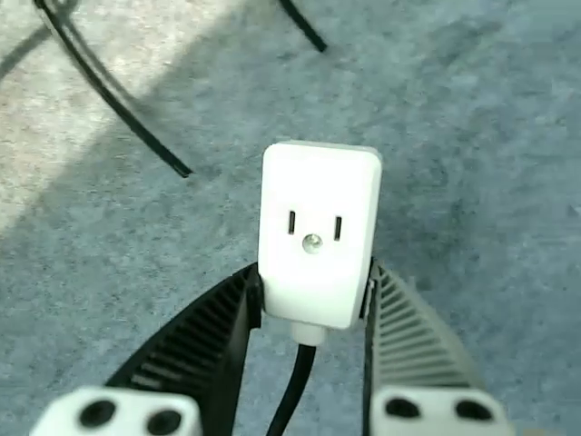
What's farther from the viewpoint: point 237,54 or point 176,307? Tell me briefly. Point 176,307.
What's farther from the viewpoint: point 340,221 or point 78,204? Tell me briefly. Point 78,204.
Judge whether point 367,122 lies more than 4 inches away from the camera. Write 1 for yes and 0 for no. 1
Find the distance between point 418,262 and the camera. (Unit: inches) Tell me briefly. Maybe 7.7 inches.
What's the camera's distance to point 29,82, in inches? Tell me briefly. Close to 6.8 inches.
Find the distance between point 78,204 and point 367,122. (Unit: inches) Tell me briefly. Straight line: 5.4 inches.
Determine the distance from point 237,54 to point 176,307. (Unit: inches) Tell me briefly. ~5.0 inches
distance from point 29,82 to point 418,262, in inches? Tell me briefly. They're about 7.4 inches apart.
